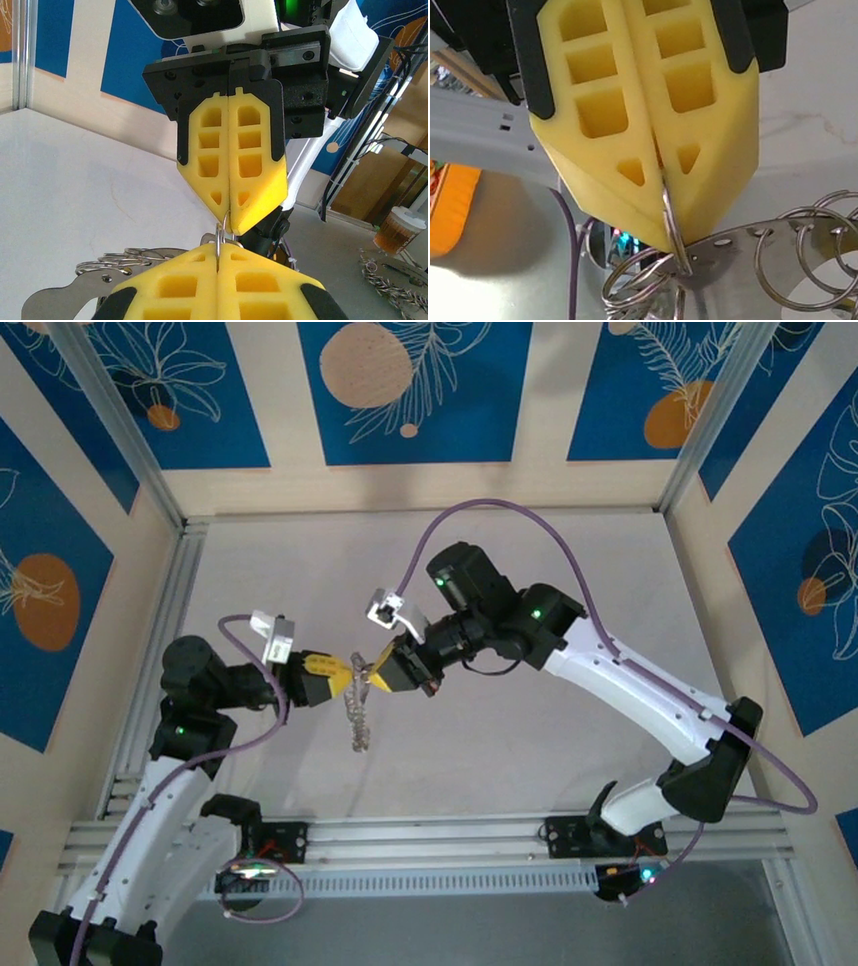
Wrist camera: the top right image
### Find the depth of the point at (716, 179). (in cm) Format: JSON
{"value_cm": 9.6}

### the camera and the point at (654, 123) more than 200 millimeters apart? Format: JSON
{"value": false}

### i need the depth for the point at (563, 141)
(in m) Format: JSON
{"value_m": 0.099}

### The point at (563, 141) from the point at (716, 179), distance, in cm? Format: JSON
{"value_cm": 3.3}

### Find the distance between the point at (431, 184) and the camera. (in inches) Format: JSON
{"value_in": 30.0}

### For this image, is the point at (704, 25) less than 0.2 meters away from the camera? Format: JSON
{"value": true}

